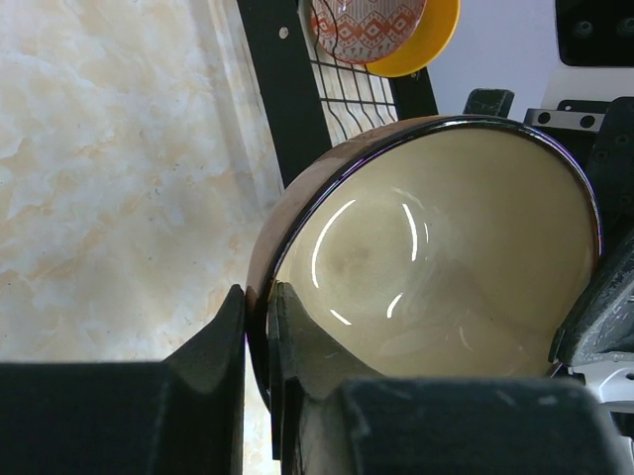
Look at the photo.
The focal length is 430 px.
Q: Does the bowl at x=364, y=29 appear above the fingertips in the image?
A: Yes
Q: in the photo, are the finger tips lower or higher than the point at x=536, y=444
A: Higher
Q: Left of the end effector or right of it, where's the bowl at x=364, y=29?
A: Right
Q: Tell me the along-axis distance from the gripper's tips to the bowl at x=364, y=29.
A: 39.8 cm
